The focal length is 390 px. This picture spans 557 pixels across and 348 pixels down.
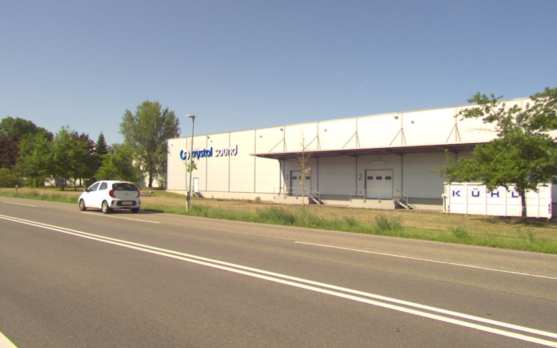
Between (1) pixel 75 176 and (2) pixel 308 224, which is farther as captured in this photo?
(1) pixel 75 176

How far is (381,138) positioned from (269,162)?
1523 cm

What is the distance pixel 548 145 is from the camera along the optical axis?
15981 millimetres

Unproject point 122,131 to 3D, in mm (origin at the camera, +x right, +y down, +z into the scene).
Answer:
(-30757, -8070, 74710)

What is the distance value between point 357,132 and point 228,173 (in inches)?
805

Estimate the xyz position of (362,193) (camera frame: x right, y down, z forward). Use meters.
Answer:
(8.83, 2.03, 41.17)

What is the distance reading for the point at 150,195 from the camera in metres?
16.4

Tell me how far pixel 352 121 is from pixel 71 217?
3221 centimetres

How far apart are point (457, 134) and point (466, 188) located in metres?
8.12

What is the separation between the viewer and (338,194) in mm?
43089

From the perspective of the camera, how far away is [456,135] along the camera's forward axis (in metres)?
35.4

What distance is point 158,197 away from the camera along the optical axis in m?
16.8

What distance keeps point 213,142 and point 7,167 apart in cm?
4425

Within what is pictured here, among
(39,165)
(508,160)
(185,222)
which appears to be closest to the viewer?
(185,222)

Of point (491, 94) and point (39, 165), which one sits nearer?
point (491, 94)

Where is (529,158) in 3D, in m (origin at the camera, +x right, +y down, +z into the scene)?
(10.25, -0.63, 16.11)

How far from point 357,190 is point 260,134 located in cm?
1560

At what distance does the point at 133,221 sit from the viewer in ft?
45.9

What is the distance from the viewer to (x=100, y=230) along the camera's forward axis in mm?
11044

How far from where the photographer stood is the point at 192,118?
22.6 meters

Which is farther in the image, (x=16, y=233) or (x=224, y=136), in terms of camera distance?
(x=224, y=136)

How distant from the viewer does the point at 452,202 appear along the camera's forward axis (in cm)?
2931

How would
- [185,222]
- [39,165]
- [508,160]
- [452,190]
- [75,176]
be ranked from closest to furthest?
1. [185,222]
2. [508,160]
3. [452,190]
4. [39,165]
5. [75,176]
